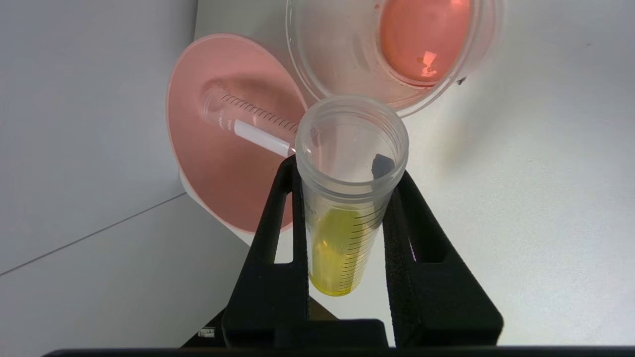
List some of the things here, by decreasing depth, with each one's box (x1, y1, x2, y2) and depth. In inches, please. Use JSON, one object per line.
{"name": "pink bowl", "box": [166, 34, 307, 233], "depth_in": 11.8}
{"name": "clear plastic container", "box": [286, 0, 503, 118], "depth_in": 8.8}

